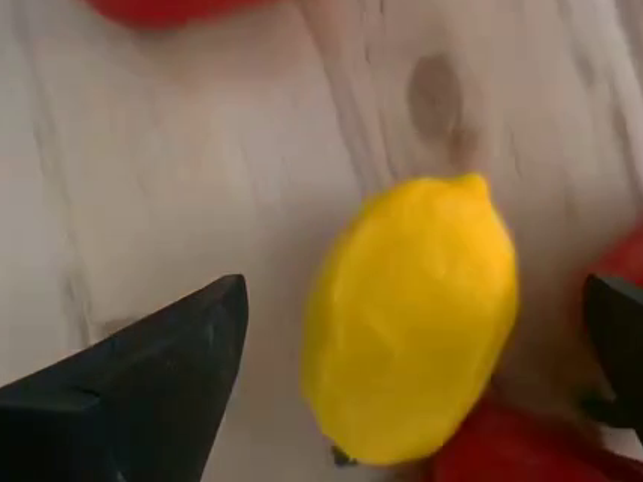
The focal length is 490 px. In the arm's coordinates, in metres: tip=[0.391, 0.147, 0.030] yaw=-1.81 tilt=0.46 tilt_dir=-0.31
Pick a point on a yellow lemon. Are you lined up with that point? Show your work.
Yellow lemon: pixel (411, 318)
Going straight down, the gripper lands at: (425, 296)
Gap right in the picture ≈ -0.003 m
Gap up in the picture ≈ -0.004 m
Picture right, in the arm's axes = (cos(yaw), sin(yaw)) = (cos(-1.81), sin(-1.81)) = (-0.237, -0.972)
Picture up, in the arm's axes = (-sin(yaw), cos(yaw)) = (0.972, -0.237)
Move = gap right × picture right + gap up × picture up = -0.003 × (-0.237, -0.972) + (-0.004) × (0.972, -0.237) = (-0.003, 0.004) m
Goal = tip + move = (0.391, 0.147) + (-0.003, 0.004) = (0.388, 0.151) m
Length of the move = √((-0.003)² + 0.004²) = 0.005 m
Lined up (within 0.02 m)? 0.005 < 0.02, so yes
